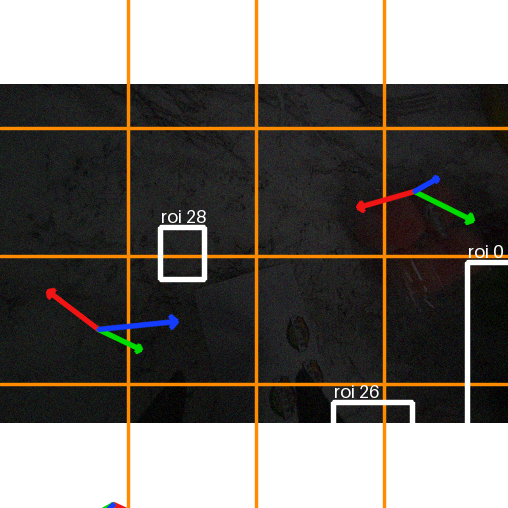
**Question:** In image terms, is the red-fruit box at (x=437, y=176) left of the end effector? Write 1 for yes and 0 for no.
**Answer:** 0

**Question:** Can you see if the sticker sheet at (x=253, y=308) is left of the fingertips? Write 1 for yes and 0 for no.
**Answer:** 0

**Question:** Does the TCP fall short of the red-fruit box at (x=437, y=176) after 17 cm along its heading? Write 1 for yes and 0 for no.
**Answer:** 0

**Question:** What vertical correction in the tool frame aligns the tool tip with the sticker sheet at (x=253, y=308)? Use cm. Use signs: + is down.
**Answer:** -0.6

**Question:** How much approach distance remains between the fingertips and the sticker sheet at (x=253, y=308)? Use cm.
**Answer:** 4.4

